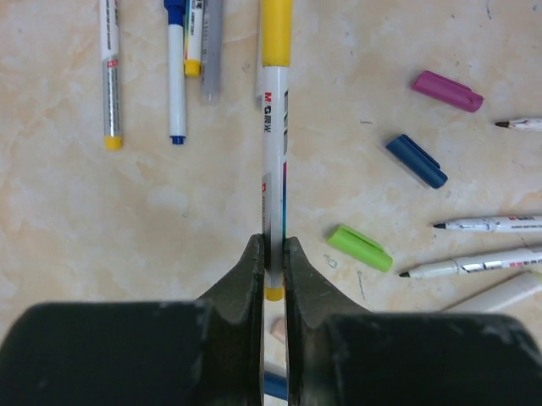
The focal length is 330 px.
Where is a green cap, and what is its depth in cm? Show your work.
Location: (347, 240)
Edges: (334, 233), (392, 263)
Apparent span = √((392 - 334)² + (263 - 233)²) = 65 px
Physical span ≈ 4.2 cm
Distance = focal length · physical span / apparent span = 330 · 4.2 / 65 = 21.3 cm
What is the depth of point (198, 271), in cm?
21.6
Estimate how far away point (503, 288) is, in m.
0.21
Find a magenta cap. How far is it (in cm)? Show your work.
Location: (434, 85)
Edges: (417, 79), (481, 104)
Apparent span = √((481 - 417)² + (104 - 79)²) = 69 px
Physical span ≈ 4.1 cm
Distance = focal length · physical span / apparent span = 330 · 4.1 / 69 = 19.6 cm
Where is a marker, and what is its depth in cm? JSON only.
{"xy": [522, 257], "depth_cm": 20.2}
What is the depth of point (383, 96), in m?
0.21
